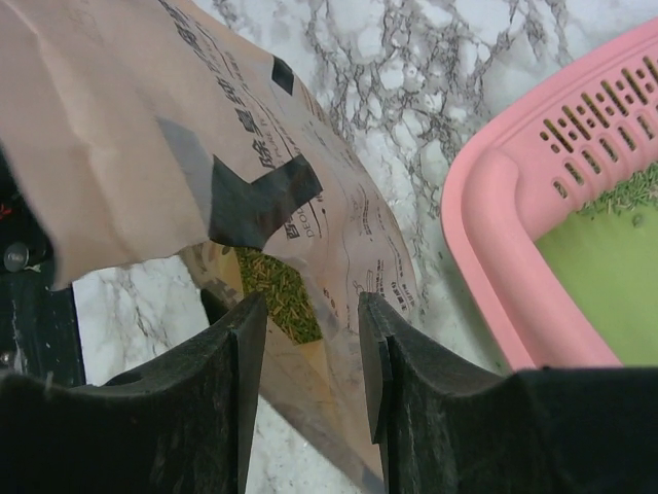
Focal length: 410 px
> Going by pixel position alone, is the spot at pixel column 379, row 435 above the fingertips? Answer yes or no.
No.
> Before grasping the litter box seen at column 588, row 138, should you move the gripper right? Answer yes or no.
Yes.
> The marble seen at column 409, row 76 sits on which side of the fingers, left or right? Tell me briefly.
I'm going with right.
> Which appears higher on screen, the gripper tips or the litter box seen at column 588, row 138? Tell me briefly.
The litter box seen at column 588, row 138 is higher in the 2D image.
